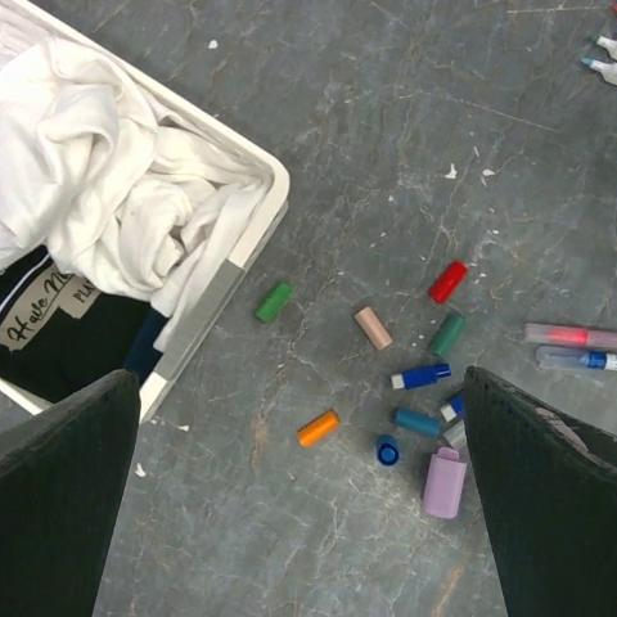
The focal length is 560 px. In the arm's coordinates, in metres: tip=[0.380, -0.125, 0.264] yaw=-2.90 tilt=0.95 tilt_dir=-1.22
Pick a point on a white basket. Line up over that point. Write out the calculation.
White basket: pixel (264, 174)
Where the gripper would land: (354, 356)
Gap right in the picture ~ -0.050 m
Gap up in the picture ~ 0.112 m
Picture right, in the arm's axes = (cos(yaw), sin(yaw)) = (cos(-2.90), sin(-2.90)) = (-0.971, -0.239)
Picture up, in the arm's axes = (-sin(yaw), cos(yaw)) = (0.239, -0.971)
Move = gap right * picture right + gap up * picture up = -0.050 * (-0.971, -0.239) + 0.112 * (0.239, -0.971) = (0.075, -0.097) m
Goal = tip + move = (0.380, -0.125) + (0.075, -0.097) = (0.455, -0.222) m
Length of the move = sqrt(0.075**2 + (-0.097)**2) = 0.123 m
Lined up already (within 0.02 m)? 0.123 >= 0.02, so no
